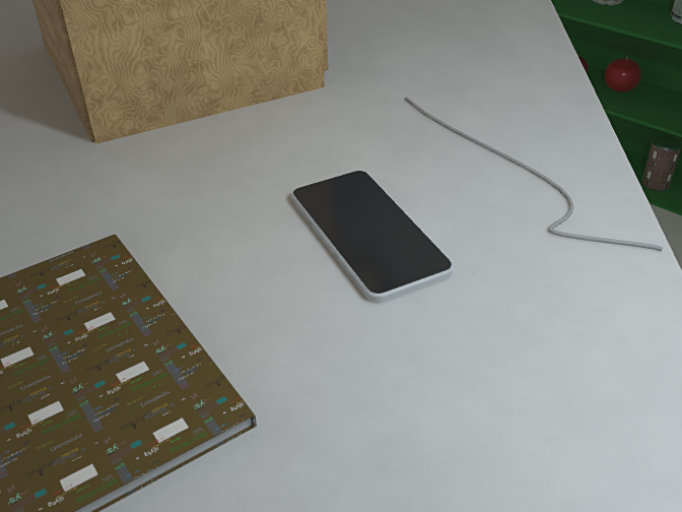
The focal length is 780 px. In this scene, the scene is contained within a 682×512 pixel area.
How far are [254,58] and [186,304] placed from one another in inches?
12.09

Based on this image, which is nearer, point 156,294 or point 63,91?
point 156,294

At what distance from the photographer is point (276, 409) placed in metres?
0.503

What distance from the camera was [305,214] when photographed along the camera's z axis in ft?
2.137

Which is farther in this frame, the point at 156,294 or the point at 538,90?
the point at 538,90

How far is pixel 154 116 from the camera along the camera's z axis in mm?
767

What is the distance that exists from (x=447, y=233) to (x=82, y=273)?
11.33 inches

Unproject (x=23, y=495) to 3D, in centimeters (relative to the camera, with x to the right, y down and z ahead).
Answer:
(-18.0, 13.5, 44.4)

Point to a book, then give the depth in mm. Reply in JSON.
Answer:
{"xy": [77, 382], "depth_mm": 508}

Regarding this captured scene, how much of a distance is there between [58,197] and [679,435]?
52.7 cm

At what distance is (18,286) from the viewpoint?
580mm

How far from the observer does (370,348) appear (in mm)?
542

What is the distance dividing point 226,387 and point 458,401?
0.149 meters

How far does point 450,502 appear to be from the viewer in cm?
44.9

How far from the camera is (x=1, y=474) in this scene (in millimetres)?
455

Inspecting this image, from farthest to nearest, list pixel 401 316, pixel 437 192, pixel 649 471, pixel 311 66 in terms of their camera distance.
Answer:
pixel 311 66
pixel 437 192
pixel 401 316
pixel 649 471

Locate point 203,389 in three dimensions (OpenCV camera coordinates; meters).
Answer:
(-0.088, 0.086, 0.501)

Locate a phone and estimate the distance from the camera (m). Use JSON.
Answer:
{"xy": [371, 236], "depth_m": 0.626}

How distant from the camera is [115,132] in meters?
0.758
